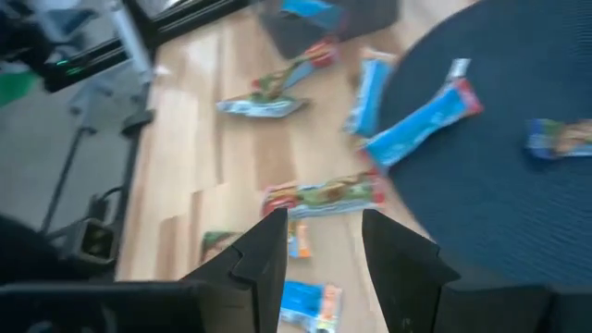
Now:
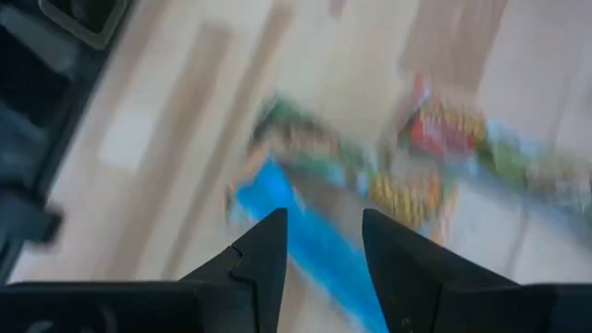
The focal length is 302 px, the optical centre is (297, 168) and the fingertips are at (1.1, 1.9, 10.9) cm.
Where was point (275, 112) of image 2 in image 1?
[208, 240]
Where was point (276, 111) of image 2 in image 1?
[209, 238]
